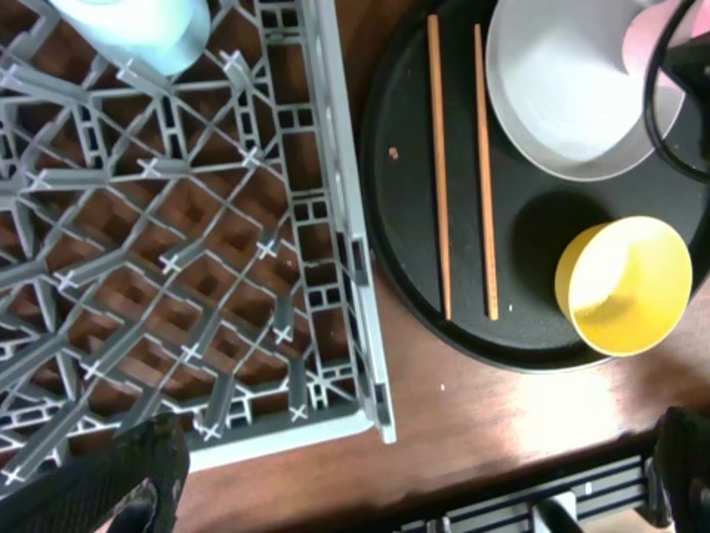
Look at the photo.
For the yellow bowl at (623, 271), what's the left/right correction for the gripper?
Probably 18.6cm right.
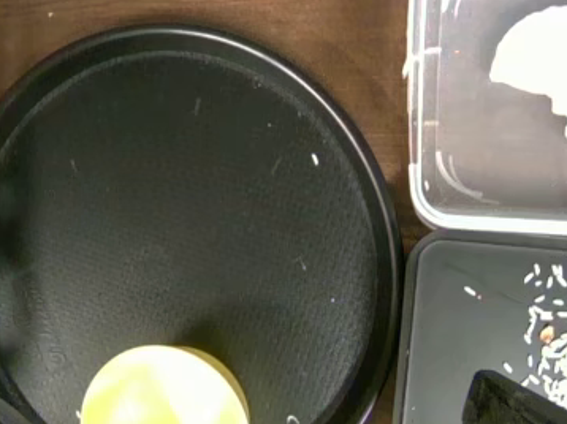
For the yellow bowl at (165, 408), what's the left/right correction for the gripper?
Probably 3.9cm left.
